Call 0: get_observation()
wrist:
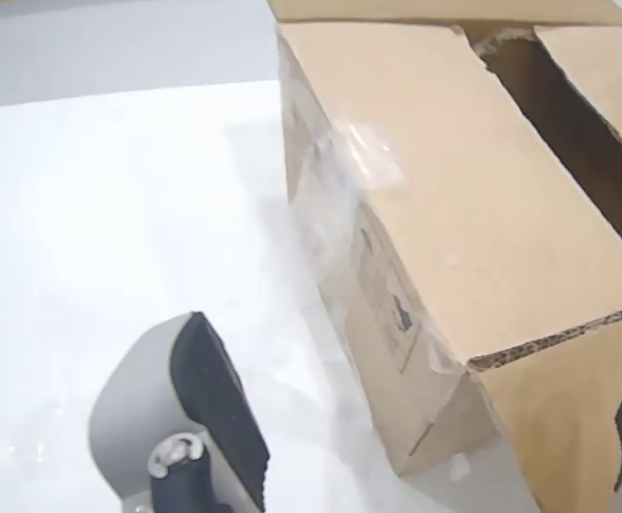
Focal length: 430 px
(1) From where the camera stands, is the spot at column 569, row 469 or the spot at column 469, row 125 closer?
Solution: spot at column 569, row 469
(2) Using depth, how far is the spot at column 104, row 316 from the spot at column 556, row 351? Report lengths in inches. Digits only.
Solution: 12.0
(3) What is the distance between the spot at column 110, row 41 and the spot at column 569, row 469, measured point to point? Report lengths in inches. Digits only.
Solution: 78.0
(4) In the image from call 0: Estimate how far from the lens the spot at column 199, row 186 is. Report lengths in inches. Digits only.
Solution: 16.6
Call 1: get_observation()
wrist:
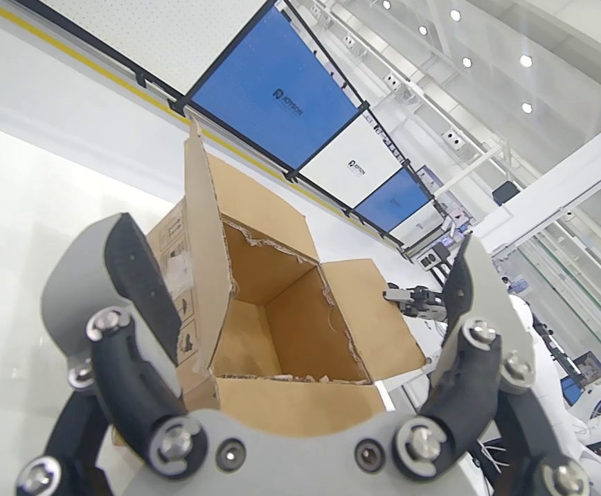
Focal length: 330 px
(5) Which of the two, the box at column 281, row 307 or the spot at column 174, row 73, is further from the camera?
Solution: spot at column 174, row 73
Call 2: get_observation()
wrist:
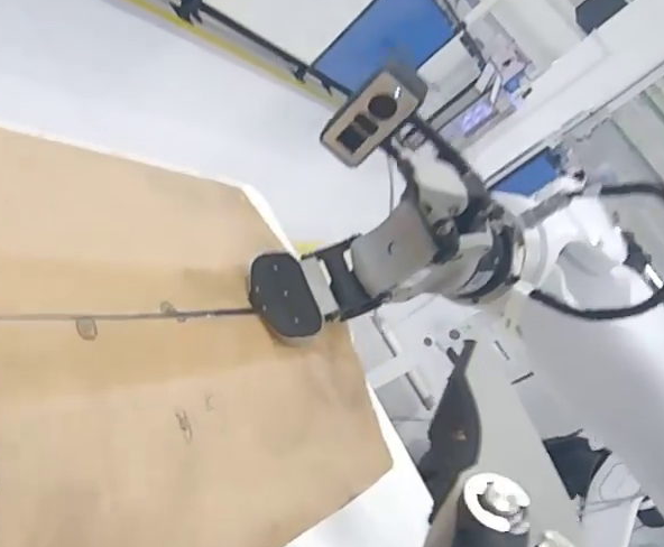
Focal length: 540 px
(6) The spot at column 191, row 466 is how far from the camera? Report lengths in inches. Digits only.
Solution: 8.7
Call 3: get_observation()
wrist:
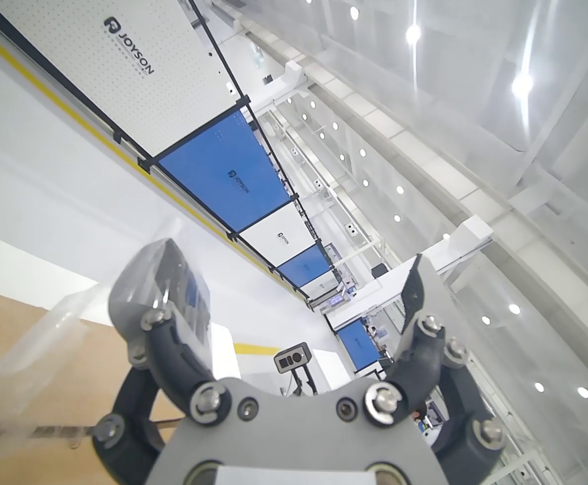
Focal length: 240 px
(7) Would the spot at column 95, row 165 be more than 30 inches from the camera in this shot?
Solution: Yes
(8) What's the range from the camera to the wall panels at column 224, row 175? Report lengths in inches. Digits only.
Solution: 102.0
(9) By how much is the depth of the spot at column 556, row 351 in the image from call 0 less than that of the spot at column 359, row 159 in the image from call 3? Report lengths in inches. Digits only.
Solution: 365.7
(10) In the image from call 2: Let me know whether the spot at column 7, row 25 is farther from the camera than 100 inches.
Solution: No
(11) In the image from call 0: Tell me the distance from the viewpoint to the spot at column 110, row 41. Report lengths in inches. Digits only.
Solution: 69.5
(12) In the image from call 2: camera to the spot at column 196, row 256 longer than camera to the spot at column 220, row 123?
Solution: No
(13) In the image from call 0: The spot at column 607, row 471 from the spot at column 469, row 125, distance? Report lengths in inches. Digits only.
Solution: 7.1
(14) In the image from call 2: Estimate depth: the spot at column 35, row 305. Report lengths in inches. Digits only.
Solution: 7.7
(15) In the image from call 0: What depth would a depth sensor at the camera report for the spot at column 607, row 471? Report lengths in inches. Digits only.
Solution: 4.5
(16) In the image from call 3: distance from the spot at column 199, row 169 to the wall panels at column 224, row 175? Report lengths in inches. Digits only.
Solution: 11.0
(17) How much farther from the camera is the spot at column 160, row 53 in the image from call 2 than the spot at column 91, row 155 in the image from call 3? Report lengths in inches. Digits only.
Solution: 36.7
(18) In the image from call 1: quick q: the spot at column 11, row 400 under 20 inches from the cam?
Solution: Yes
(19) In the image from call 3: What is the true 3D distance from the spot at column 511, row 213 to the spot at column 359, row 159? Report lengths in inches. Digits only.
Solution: 213.8
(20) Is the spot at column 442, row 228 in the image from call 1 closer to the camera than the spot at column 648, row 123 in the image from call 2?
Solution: Yes
